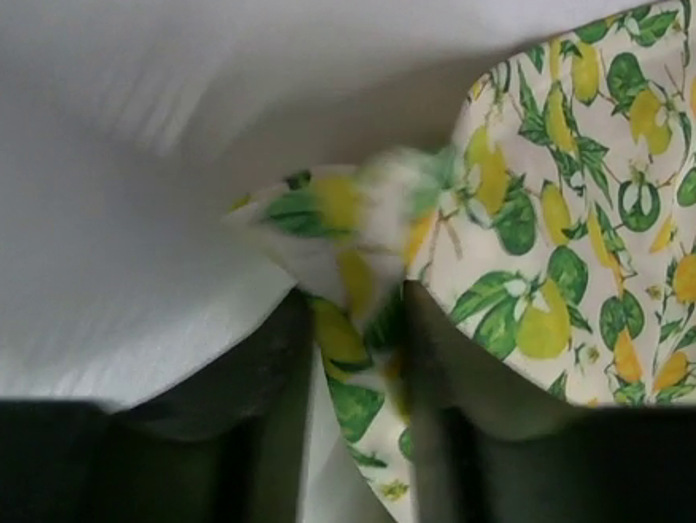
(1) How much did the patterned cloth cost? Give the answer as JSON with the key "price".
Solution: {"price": "can't tell from the photo"}
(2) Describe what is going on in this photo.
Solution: Two dark gripper fingers come up from the bottom of the view and meet around a piece of pale fabric printed with yellow lemons and green leaves. The fabric is bunched at the fingertips and spreads out to the right. Behind it is a plain whitish-grey surface with soft shadows.
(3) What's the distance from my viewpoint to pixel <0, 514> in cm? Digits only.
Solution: 3.2
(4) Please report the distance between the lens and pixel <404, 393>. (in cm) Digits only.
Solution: 14.3
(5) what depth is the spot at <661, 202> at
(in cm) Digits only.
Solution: 23.3
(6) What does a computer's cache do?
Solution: It keeps recently or often used data close at hand so it can be reached faster.
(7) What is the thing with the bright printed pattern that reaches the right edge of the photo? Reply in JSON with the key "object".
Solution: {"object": "a piece of fabric"}
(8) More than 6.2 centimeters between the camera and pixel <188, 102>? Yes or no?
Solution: Yes
